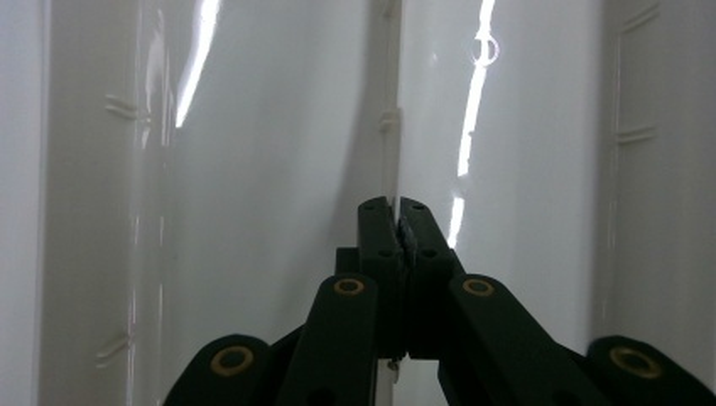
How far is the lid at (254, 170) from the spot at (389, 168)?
0.050 m
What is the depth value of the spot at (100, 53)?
0.094 m
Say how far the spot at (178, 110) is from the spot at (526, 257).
0.149 m
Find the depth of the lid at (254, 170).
0.137 m
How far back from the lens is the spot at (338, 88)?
0.138 m
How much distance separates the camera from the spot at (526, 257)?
0.154 m
